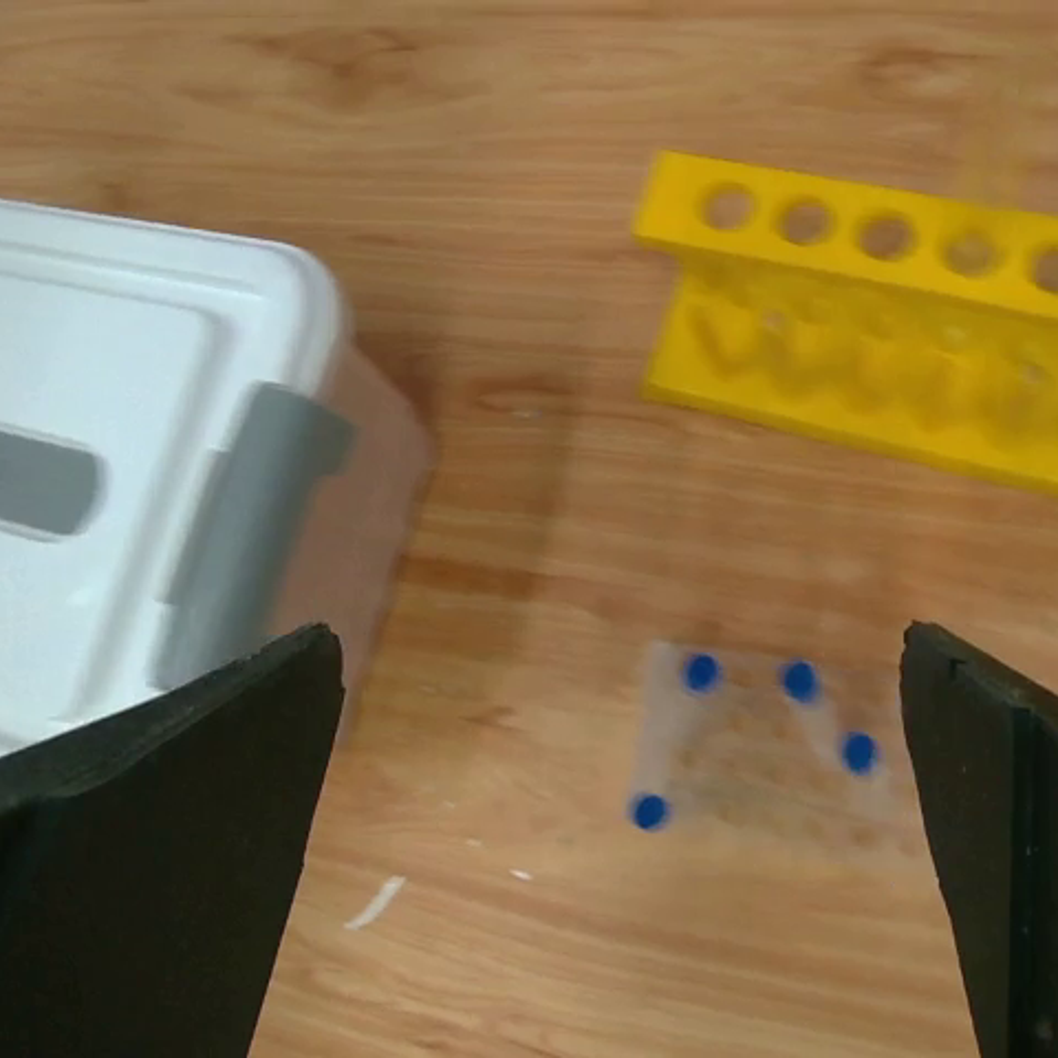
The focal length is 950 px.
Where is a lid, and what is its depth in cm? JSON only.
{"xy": [7, 362], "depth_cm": 34.9}
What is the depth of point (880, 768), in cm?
39.8
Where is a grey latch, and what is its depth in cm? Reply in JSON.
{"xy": [292, 441], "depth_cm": 32.2}
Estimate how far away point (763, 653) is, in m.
0.420
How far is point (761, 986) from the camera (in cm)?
39.0
